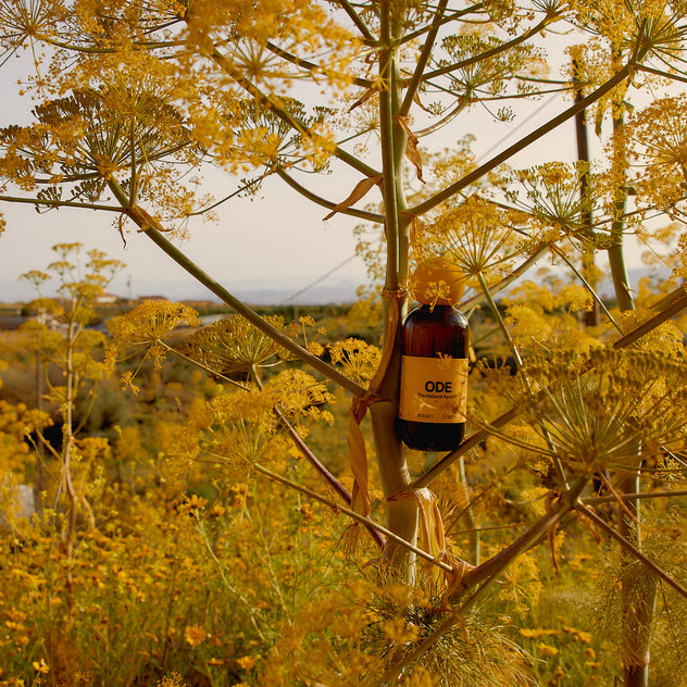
The thick green stalk seen at [636, 669] and the amber glass bottle seen at [434, 373]: which of them is farther from the lens?
thick green stalk
If I'm looking through this camera, how far away is the spot at [13, 154] in m? Number only.
0.849
In this photo, does the spot at [429, 649] lie less than 1 m from the point the shot was taken from? (Y/N)
Y.
What's the distance between the thick green stalk seen at [636, 669] and the amber glass bottle seen at [434, 373] in m? Number only.
0.553
What is the depth value of the spot at [483, 235] in m? Number only.
0.944
How far back from the lens is the spot at [144, 78] in m? Number only.
0.837
How far is the spot at [144, 78] located from the spot at [13, 154] in m? Number only.
0.137
